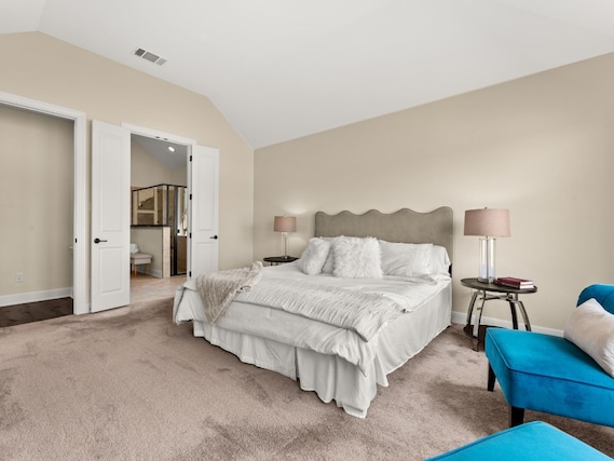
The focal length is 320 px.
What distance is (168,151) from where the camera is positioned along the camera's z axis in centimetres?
779

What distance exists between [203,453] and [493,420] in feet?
5.11

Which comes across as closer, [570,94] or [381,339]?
[381,339]

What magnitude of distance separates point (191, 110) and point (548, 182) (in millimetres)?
4766

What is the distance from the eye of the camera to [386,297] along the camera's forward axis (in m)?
2.17

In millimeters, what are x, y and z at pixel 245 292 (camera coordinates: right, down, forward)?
(-495, 492, 2527)

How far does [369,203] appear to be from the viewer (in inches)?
174

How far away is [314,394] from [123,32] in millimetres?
4179

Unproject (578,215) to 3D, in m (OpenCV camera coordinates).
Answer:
(2.53, -0.14, 3.02)

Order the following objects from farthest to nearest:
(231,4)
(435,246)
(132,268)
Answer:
(132,268), (435,246), (231,4)

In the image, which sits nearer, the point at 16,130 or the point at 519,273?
the point at 519,273

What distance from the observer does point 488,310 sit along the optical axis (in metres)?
3.55

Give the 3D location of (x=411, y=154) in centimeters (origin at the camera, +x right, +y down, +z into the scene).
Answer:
(132, -96, 405)

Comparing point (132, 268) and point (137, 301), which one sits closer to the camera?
point (137, 301)

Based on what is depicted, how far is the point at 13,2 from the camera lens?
2.86 metres

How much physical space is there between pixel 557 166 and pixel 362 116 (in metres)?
2.32

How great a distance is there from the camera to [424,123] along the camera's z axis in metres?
3.95

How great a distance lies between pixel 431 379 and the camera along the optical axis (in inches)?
89.5

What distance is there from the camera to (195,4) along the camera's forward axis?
10.1 ft

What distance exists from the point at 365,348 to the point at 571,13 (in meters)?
3.10

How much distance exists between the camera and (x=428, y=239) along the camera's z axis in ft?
12.6

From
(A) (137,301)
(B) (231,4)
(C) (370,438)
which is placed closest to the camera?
(C) (370,438)

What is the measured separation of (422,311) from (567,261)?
1.62m
